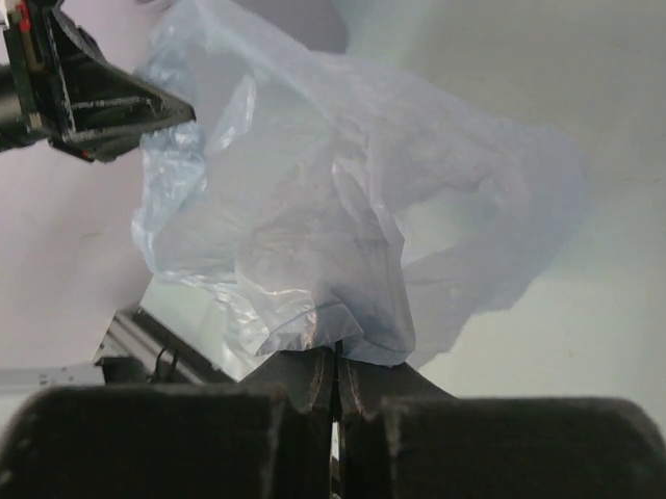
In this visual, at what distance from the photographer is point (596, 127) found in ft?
1.542

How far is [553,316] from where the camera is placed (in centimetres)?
43.1

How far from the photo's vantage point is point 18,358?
31.10 inches

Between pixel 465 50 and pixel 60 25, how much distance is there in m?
0.492

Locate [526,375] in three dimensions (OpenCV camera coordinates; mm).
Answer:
(186, 122, 426)

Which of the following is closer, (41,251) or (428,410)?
(428,410)

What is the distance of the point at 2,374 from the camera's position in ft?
1.668

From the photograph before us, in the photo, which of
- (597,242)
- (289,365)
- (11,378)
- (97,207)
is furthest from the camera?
(97,207)

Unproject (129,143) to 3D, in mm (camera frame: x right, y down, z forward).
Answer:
(-157, -81, 347)

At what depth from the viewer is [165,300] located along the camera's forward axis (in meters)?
0.816

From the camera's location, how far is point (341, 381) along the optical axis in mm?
79

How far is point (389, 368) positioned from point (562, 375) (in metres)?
0.394

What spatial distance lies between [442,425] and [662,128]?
52.7cm

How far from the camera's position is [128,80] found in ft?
1.057

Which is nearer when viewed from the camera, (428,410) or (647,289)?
(428,410)

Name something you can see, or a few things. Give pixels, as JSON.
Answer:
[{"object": "bag", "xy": [333, 208]}]

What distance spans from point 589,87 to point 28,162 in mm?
814

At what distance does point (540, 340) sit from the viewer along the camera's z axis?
430 mm
